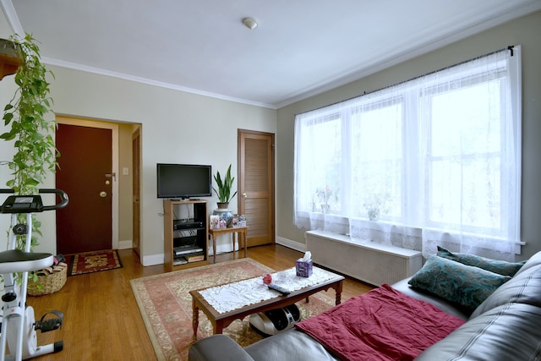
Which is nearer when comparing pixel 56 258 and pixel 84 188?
pixel 56 258

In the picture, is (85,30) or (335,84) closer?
(85,30)

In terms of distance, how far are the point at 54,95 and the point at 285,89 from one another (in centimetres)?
301

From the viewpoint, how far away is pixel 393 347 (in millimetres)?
1207

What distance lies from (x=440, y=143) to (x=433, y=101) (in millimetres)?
447

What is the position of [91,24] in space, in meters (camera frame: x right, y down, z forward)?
(-1.62, -1.41, 2.32)

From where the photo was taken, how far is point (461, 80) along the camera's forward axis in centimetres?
241

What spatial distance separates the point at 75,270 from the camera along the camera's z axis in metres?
3.35

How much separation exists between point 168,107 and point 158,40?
1.28 metres

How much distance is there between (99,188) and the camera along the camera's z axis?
4277mm

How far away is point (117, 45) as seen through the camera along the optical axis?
8.76 ft

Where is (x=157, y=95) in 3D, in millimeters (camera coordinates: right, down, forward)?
(-1619, -1225, 3666)

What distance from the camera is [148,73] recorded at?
134 inches

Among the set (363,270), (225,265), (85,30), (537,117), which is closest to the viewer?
(537,117)

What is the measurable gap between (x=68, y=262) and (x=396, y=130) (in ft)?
15.6

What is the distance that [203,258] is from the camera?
3.64 metres

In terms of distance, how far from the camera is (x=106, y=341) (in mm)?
1909

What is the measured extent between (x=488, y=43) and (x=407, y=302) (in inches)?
93.2

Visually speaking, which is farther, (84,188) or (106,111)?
(84,188)

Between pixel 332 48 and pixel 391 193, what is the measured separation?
5.73 ft

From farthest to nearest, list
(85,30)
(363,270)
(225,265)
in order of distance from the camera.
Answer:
1. (225,265)
2. (363,270)
3. (85,30)

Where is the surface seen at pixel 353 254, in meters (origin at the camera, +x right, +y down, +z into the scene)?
(1.01, 0.91, 3.11)

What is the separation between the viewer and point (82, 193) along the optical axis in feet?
13.6
